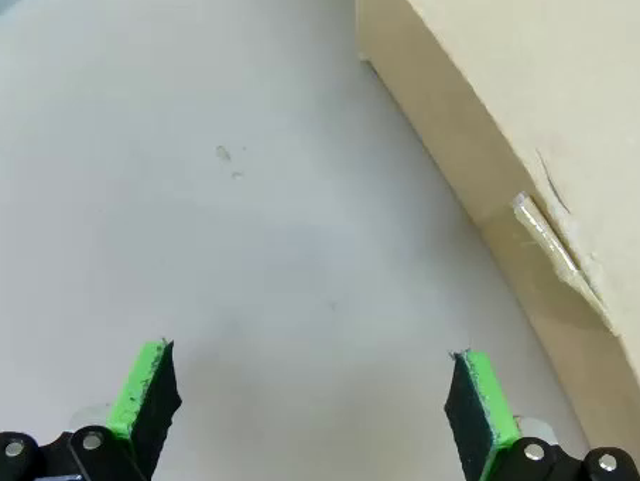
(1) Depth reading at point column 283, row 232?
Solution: approx. 0.210 meters
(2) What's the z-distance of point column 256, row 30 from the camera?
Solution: approx. 0.222 meters
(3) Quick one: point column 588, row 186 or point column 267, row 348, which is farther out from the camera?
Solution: point column 267, row 348
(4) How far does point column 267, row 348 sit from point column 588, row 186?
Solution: approx. 0.138 meters
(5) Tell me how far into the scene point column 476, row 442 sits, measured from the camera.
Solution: approx. 0.112 meters
